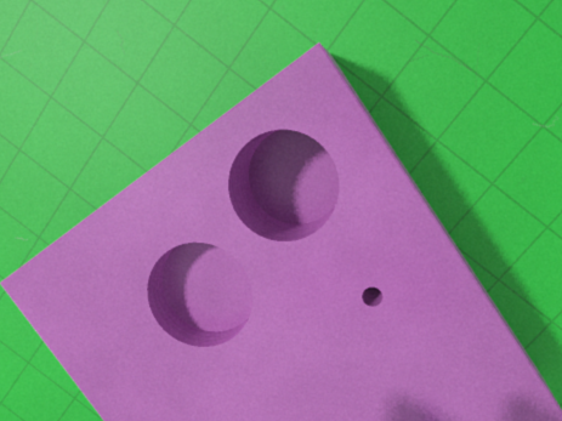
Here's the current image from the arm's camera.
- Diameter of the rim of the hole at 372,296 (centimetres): 0.6
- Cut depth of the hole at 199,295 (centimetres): 1.5
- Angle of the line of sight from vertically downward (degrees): 12
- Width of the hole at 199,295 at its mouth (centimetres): 3.5
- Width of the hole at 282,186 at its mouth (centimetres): 3.3
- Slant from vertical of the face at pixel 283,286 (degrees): 90
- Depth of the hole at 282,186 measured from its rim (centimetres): 3.2
